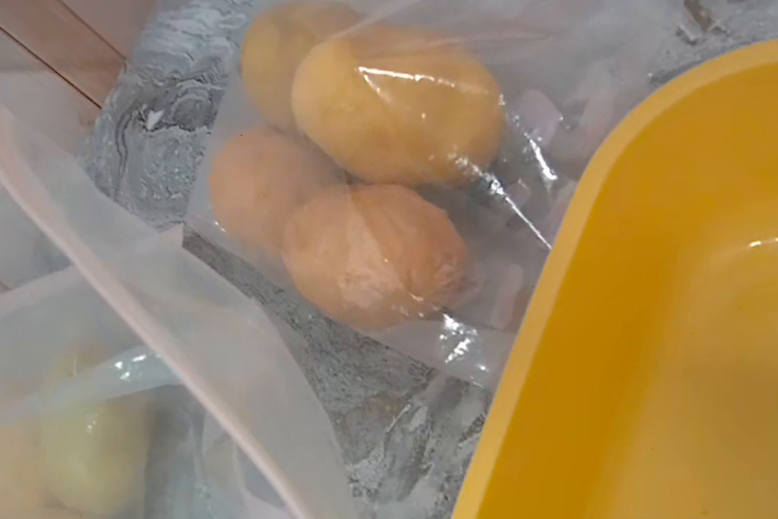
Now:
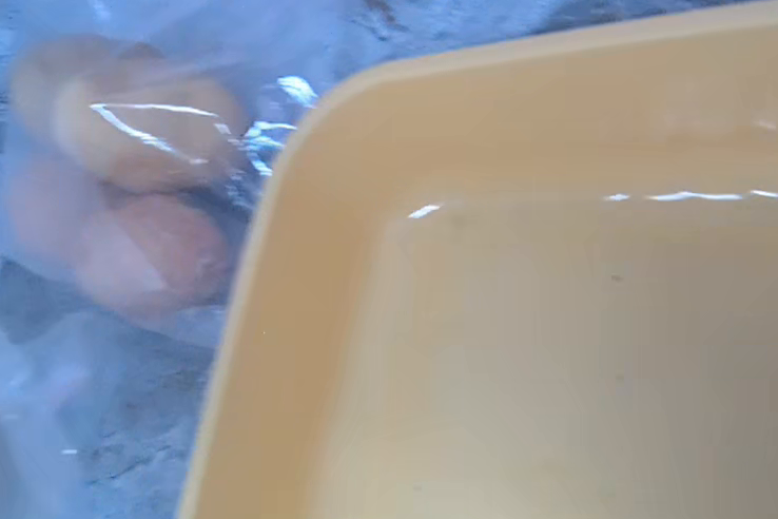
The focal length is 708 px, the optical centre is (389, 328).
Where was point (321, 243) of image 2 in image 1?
[634, 265]
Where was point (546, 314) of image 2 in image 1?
out of view
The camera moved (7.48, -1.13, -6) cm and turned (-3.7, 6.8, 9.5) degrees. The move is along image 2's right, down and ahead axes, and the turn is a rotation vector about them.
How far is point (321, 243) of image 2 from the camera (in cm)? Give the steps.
Same point in image 1: (634, 265)
Lens distortion: small
Corrected for the turn = (634, 265) rotated by (3.7, -6.8, -9.5) degrees = (528, 190)
Shift in x = 528 - 321 = 207 px
Pixels from centre = 528 - 389 = 139 px
Depth = (focal length × move right - pixels from centre × move ahead) / shift = (708 × 7.48 - 139 × (-6)) / 207 = (5295.84 - (-834)) / 207 = 6129.84 / 207 = 29.6 cm
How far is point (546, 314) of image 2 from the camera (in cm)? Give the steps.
Same point in image 1: out of view, so can't triangulate
Depth by eye ≈ 27.5 cm
